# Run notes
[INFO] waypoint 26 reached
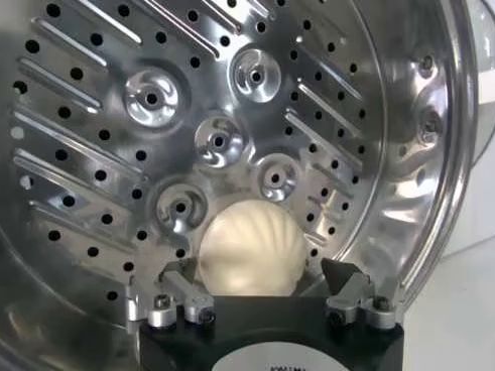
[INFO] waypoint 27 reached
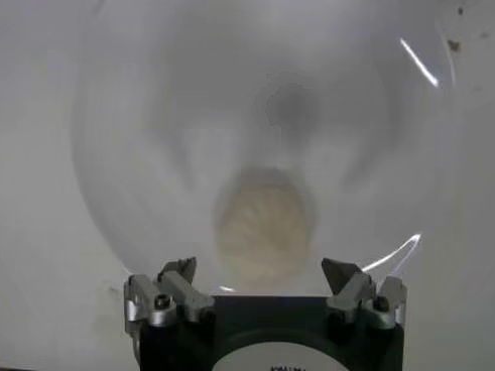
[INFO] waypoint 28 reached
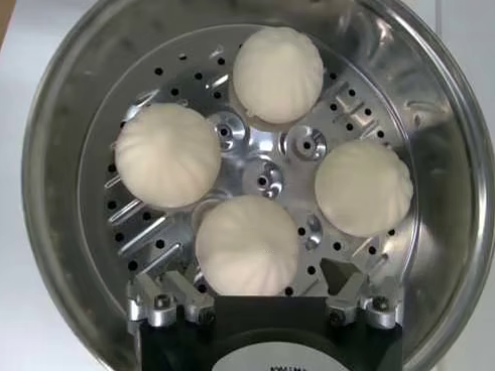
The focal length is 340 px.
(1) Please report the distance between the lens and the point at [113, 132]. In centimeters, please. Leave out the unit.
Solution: 25.6
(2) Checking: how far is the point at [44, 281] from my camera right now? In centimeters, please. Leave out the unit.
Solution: 16.7
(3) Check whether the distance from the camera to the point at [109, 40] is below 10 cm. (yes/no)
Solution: no
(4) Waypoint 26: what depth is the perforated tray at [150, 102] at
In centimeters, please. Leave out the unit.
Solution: 20.8
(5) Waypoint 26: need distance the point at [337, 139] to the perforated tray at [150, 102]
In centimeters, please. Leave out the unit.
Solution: 14.0
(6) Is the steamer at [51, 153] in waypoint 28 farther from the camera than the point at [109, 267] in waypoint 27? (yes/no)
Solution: no
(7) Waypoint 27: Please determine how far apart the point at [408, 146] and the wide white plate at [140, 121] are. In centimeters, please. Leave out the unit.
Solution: 22.7
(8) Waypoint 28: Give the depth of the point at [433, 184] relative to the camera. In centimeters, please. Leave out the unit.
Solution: 26.3
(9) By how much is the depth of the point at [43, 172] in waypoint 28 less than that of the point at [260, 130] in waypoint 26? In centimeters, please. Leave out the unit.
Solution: 5.1
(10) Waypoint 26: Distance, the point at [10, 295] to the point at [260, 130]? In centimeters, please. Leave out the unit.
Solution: 17.5
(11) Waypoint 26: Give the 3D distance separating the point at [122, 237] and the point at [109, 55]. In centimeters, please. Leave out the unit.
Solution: 11.2
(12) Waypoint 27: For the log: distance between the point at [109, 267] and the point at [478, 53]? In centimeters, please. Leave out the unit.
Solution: 36.9
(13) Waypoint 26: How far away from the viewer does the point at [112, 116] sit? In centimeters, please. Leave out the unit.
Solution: 20.2
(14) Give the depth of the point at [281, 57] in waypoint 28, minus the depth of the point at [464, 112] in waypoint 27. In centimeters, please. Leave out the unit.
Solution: -5.1
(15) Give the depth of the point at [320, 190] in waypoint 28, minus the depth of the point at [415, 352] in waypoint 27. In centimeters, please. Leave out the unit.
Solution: -5.7
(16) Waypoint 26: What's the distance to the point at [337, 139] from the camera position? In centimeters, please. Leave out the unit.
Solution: 25.8
